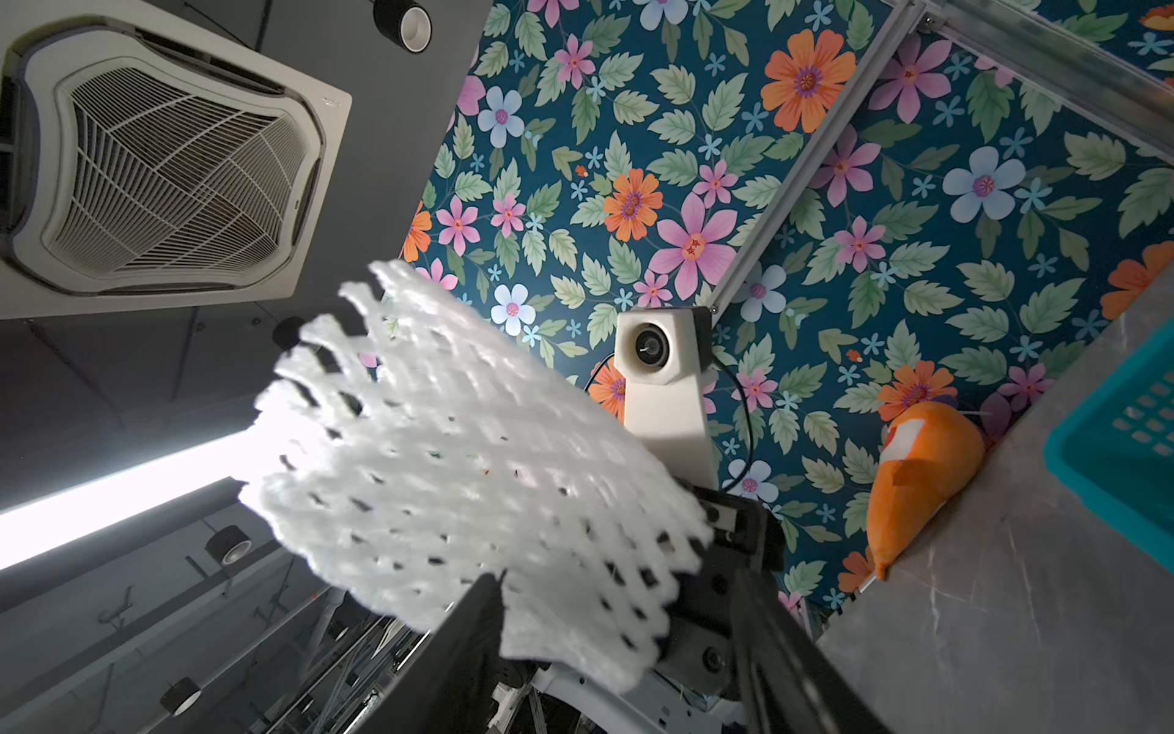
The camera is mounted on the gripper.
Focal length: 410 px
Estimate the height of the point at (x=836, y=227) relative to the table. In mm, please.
300

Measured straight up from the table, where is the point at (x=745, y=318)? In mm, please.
334

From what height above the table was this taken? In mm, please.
394

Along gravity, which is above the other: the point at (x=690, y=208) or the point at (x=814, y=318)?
point at (x=690, y=208)

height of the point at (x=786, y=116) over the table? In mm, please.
439

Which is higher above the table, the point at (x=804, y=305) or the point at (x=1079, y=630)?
point at (x=804, y=305)

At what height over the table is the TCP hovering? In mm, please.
379

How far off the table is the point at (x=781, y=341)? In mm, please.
270

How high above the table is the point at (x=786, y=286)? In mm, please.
310

